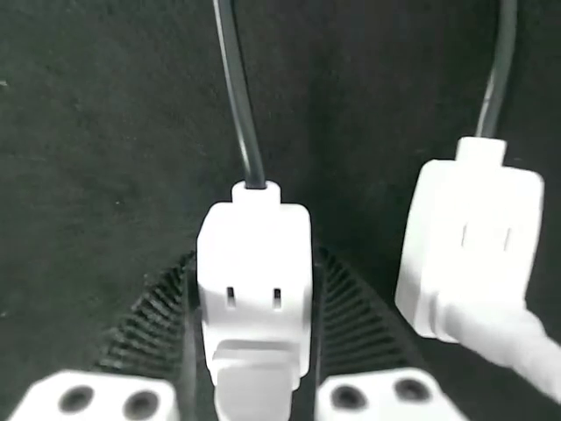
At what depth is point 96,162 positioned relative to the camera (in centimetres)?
12.2

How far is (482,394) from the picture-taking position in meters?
0.15

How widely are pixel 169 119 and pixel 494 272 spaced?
0.10 meters

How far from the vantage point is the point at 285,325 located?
0.10 m

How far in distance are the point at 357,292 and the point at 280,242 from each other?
2.5cm

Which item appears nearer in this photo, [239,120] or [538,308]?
[239,120]

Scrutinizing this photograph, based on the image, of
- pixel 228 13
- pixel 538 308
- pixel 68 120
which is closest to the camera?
pixel 228 13

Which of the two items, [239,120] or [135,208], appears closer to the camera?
[239,120]

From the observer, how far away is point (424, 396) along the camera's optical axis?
7.6 cm

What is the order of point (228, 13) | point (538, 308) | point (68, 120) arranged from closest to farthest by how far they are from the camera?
1. point (228, 13)
2. point (68, 120)
3. point (538, 308)

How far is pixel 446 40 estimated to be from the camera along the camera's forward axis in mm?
118

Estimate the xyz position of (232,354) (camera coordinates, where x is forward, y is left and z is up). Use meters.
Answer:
(0.104, 0.011, -0.039)

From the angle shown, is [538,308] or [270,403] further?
[538,308]

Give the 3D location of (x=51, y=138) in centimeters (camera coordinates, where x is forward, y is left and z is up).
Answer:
(12.1, 6.8, 2.0)

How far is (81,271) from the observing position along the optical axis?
12.8 centimetres

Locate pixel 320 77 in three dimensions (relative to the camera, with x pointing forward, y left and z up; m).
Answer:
(0.120, -0.013, 0.038)

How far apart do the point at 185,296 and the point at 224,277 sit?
1.2 centimetres

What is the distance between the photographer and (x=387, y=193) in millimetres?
130

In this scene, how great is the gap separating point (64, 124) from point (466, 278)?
0.13m

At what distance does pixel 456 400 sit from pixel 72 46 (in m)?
0.18

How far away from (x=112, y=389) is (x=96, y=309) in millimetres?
62

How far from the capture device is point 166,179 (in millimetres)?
123

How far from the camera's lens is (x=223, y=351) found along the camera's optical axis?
0.343ft
